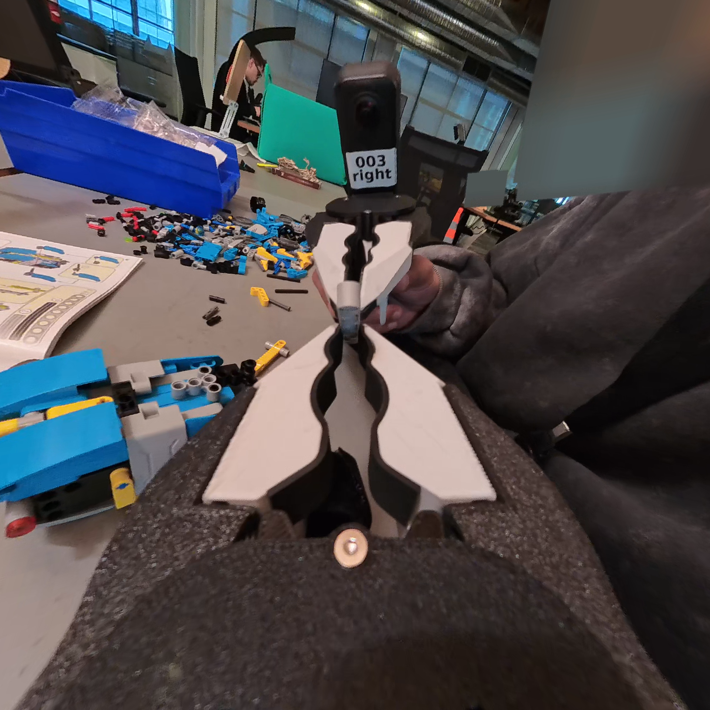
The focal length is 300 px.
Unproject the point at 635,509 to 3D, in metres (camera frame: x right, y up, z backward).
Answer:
(0.148, -0.082, -0.157)

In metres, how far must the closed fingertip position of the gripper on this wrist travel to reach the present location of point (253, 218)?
0.562

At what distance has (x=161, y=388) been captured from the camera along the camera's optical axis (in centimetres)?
17.1

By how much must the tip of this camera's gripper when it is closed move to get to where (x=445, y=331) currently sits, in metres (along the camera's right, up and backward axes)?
(0.096, 0.010, -0.162)

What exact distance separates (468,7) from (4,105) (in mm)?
6006

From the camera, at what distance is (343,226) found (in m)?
0.214

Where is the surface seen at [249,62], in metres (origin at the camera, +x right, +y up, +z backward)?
(-0.752, 2.091, -2.131)

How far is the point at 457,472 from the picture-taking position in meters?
0.069

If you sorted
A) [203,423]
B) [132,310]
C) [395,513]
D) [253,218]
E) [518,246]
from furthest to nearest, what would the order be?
[253,218]
[518,246]
[132,310]
[203,423]
[395,513]

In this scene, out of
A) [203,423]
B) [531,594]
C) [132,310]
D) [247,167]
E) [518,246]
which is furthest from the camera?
[247,167]

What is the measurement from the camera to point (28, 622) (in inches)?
4.59

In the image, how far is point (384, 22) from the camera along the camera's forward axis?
4871 millimetres

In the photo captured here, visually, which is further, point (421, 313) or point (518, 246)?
point (518, 246)

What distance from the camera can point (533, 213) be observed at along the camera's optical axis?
12.730 feet

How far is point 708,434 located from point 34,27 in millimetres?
746

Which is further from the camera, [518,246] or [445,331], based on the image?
[518,246]

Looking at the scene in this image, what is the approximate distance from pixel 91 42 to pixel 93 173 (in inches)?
234.07

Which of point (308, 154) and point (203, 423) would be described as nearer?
point (203, 423)

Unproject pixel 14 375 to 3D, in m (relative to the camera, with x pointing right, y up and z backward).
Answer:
(-0.158, -0.010, -0.139)

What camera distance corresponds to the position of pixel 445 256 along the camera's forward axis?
303mm

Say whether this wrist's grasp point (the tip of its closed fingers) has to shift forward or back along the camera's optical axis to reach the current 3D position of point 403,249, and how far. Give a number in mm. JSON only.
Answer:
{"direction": "forward", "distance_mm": 28}

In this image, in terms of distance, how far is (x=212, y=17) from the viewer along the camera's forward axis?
472.6cm

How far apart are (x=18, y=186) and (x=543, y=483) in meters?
0.647

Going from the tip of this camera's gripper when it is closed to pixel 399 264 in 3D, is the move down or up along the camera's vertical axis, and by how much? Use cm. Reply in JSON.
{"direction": "up", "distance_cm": 3.9}

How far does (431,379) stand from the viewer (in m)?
0.098

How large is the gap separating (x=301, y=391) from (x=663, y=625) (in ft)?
0.636

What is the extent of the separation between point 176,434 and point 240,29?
7389 mm
